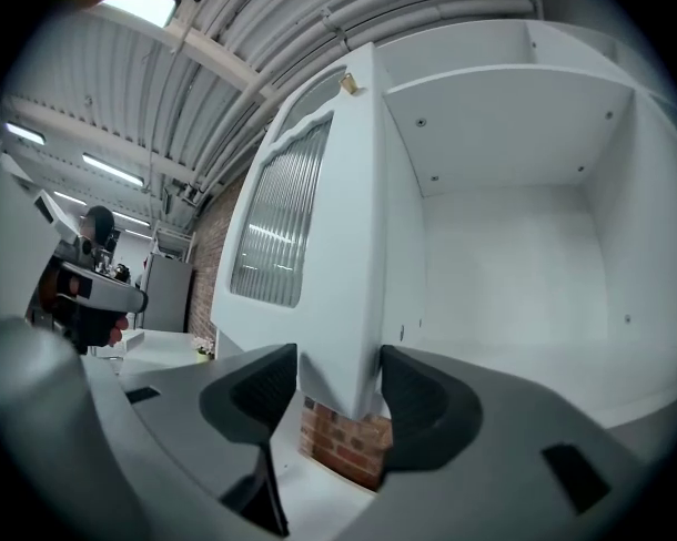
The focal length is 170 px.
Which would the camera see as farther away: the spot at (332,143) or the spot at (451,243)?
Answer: the spot at (451,243)
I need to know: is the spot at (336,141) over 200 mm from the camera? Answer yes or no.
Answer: no
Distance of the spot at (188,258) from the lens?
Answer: 2025 mm
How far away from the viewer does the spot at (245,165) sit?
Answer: 1499 mm
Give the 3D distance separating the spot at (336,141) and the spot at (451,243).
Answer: 284 mm
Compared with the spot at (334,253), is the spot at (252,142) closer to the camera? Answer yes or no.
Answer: no
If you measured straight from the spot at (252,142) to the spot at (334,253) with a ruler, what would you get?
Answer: 1653 mm
